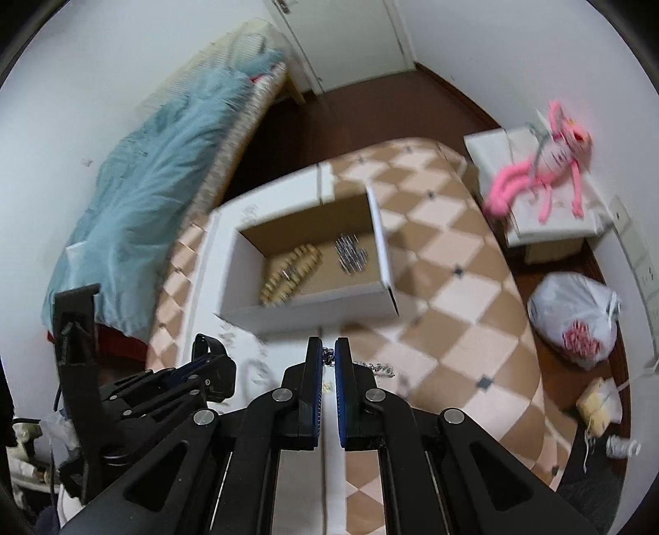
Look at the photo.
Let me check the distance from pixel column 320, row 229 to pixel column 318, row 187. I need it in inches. Approx. 4.9 inches.
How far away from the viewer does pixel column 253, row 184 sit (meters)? Approx. 1.343 meters.
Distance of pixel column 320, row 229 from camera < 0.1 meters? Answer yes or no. No.
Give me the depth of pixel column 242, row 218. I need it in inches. Approx. 17.2 inches.
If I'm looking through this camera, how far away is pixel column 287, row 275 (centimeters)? Approx. 32.4 centimeters.
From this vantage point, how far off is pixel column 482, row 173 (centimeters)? Approx. 60.3 centimeters.
